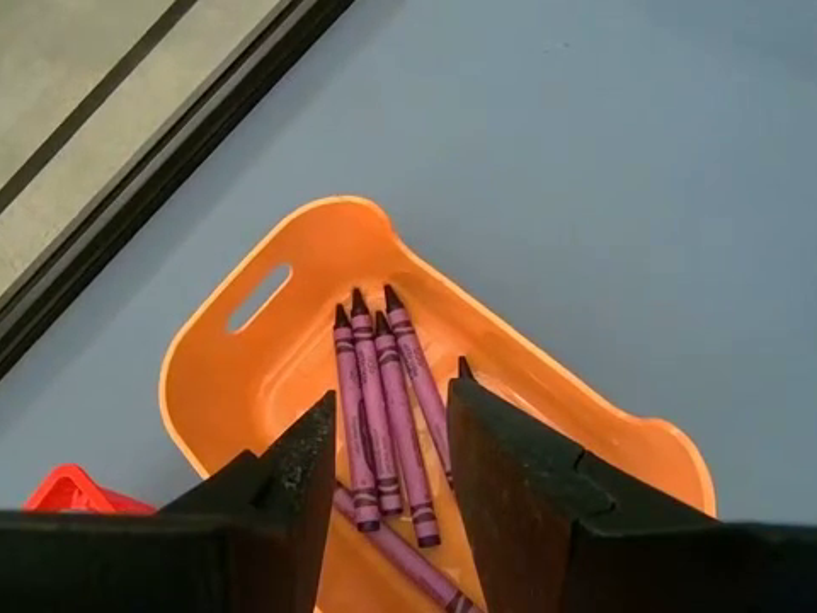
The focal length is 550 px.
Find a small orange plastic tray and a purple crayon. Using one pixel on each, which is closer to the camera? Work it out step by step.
Small orange plastic tray: pixel (249, 375), depth ≈ 22.6 cm
Purple crayon: pixel (419, 496), depth ≈ 20.2 cm
Comparison: 20.2 < 22.6
Answer: purple crayon
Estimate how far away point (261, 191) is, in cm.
27.8
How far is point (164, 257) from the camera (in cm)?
28.2
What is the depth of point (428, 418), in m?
0.21
